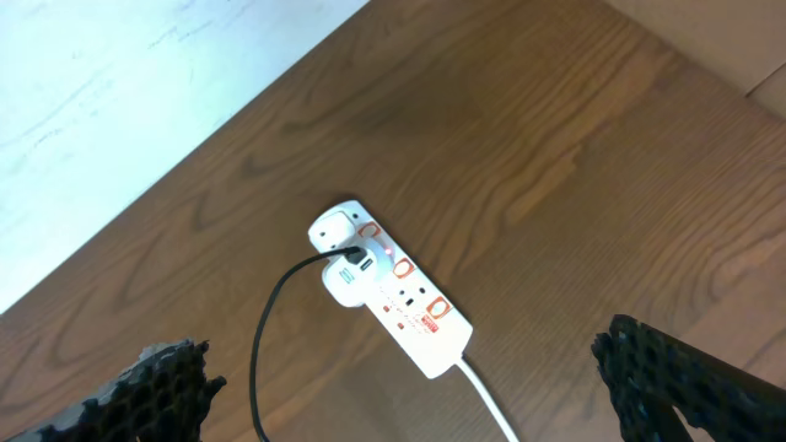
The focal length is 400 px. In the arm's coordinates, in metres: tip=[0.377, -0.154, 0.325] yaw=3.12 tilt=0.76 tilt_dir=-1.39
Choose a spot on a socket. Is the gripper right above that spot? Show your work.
Socket: pixel (388, 286)
Going straight down, the gripper lands at: (449, 353)
Gap right in the picture ≈ -0.060 m
Gap up in the picture ≈ 0.066 m
Picture right, in the arm's axes = (cos(yaw), sin(yaw)) = (cos(3.12), sin(3.12)) = (-1.000, 0.022)
Picture up, in the arm's axes = (-sin(yaw), cos(yaw)) = (-0.022, -1.000)
Move = gap right * picture right + gap up * picture up = -0.060 * (-1.000, 0.022) + 0.066 * (-0.022, -1.000) = (0.059, -0.067) m
Target = tip + move = (0.377, -0.154) + (0.059, -0.067) = (0.436, -0.221) m
Length of the move = sqrt(0.059^2 + (-0.067)^2) = 0.089 m
Lined up (within 0.02 m)? 0.089 >= 0.02, so no
